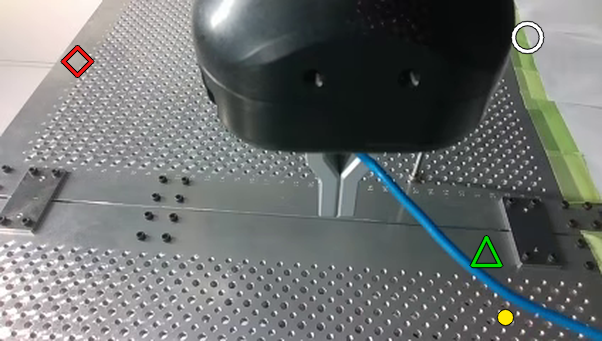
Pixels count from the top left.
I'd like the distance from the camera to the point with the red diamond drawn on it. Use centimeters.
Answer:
74.3 cm or so.
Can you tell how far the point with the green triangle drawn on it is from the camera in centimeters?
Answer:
Its depth is about 51.5 cm.
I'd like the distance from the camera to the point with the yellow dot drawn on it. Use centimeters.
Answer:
The depth is 46.0 cm.
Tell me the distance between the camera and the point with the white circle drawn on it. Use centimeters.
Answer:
Approximately 82.6 cm.
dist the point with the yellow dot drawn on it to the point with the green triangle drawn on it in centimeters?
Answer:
8.3 cm or so.
